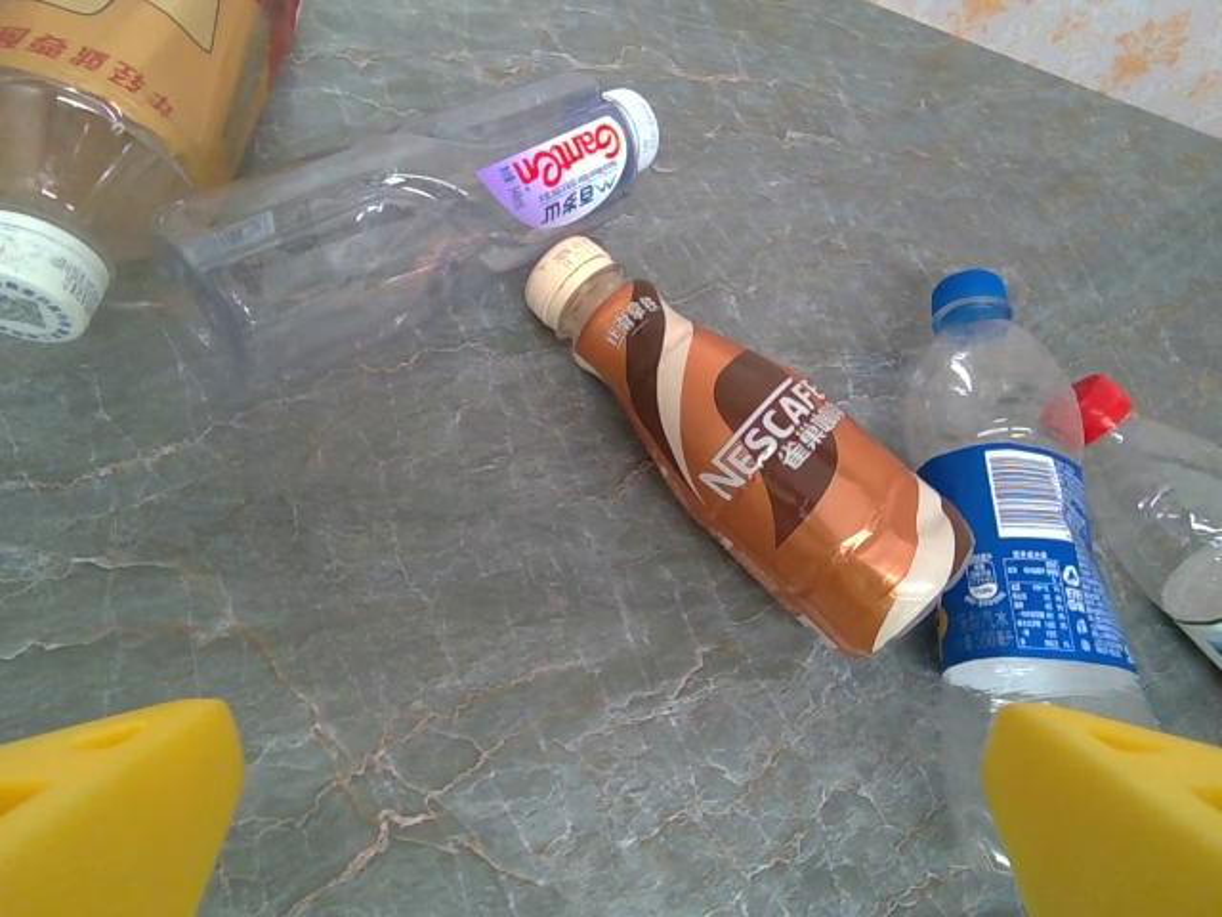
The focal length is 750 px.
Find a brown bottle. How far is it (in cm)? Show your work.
Pixel: (837, 530)
Edges: (536, 266), (930, 610)
Size in the image = √((930 - 536)² + (610 - 266)²) = 523 px
Physical size ≈ 16.2 cm
Depth = focal length × physical size / size in the image = 750 × 16.2 / 523 = 23.2 cm
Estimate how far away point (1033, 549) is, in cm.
24.5
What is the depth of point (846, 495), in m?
0.215
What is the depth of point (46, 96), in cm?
17.3
